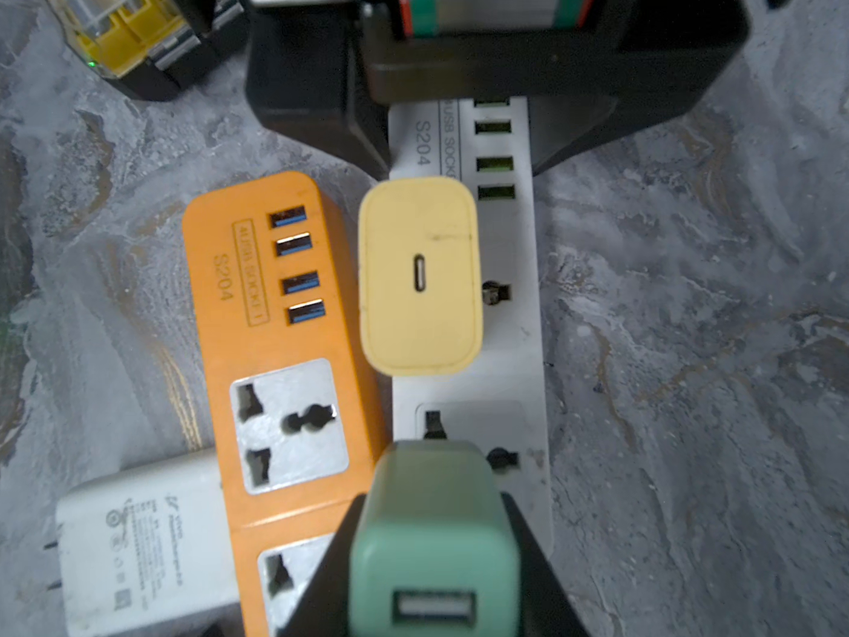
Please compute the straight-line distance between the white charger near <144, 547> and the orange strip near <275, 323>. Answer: 0.078 m
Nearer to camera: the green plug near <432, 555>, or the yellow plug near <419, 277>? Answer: The green plug
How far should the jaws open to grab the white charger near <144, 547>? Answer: 0.055 m
